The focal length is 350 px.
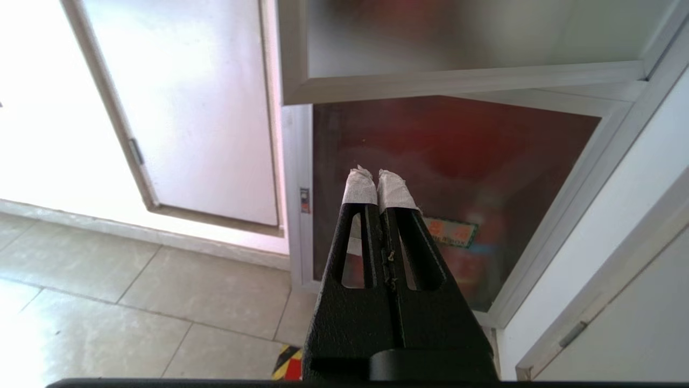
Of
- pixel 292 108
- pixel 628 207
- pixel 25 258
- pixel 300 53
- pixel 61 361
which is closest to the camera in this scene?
pixel 300 53

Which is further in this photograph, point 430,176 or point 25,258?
point 25,258

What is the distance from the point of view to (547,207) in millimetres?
759

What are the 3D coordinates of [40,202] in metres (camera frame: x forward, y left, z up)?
(1.444, 1.279, -0.033)

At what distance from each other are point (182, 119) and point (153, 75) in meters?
0.147

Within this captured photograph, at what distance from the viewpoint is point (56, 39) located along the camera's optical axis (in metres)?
0.967

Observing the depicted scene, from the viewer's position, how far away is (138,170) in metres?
1.253

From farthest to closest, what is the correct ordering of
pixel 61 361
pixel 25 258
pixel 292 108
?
pixel 25 258
pixel 61 361
pixel 292 108

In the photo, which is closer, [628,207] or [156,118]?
[628,207]

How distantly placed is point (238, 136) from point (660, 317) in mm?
1067

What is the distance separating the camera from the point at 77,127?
3.770ft

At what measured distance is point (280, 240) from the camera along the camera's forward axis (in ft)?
4.287

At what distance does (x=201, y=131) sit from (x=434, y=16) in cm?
89.4

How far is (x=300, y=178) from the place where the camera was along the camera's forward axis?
86.1cm

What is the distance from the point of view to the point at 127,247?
1423 mm

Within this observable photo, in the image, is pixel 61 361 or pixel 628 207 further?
pixel 61 361

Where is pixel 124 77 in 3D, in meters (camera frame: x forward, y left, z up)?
(1.036, 0.662, 0.351)

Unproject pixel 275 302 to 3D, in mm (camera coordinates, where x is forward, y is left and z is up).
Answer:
(1287, 255, -399)

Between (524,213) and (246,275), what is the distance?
3.351 feet

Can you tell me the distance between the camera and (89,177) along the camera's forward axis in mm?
1295

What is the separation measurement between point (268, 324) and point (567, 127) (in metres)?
1.068

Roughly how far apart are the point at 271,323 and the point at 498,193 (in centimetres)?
88.0

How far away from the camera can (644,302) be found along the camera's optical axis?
1.884ft
